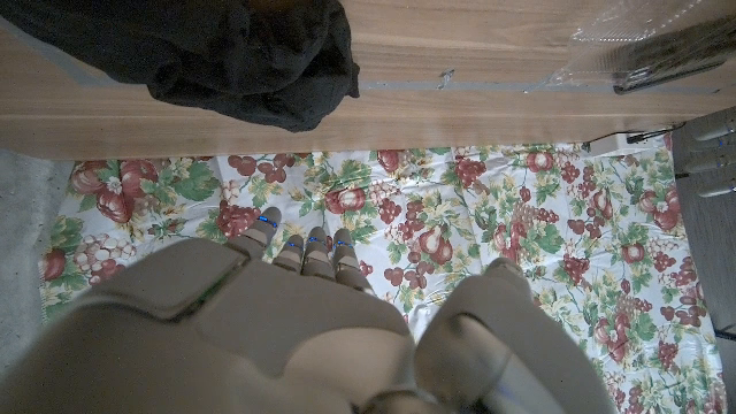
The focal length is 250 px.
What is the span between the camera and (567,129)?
24.68 inches

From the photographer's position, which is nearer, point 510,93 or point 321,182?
point 510,93

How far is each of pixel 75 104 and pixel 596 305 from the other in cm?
115.1

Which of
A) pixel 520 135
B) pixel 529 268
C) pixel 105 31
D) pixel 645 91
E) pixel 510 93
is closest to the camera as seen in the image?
pixel 105 31

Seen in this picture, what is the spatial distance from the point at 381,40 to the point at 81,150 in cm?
51.8

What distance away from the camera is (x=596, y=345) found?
71.0cm

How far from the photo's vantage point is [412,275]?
628 millimetres

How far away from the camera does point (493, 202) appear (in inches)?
25.81

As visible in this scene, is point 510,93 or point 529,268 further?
point 529,268

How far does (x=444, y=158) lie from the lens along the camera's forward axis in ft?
2.16

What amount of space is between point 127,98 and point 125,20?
248 millimetres

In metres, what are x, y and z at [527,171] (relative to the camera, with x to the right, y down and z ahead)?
(0.461, -0.107, 0.715)

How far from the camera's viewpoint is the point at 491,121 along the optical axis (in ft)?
1.69

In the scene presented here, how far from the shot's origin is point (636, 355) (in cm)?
74.1

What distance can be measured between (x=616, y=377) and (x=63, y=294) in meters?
1.28

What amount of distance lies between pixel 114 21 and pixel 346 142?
0.42m

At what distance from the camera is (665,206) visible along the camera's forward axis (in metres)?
0.81

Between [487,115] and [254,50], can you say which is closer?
[254,50]

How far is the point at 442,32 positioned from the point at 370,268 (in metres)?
0.43

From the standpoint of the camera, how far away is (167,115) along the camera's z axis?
0.35 metres

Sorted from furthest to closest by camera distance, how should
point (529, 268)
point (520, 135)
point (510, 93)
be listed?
point (529, 268)
point (520, 135)
point (510, 93)

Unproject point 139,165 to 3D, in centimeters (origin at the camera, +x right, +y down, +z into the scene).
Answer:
(-44.1, -8.8, 50.3)

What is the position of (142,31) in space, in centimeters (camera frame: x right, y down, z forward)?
(-11.9, -9.0, 13.7)
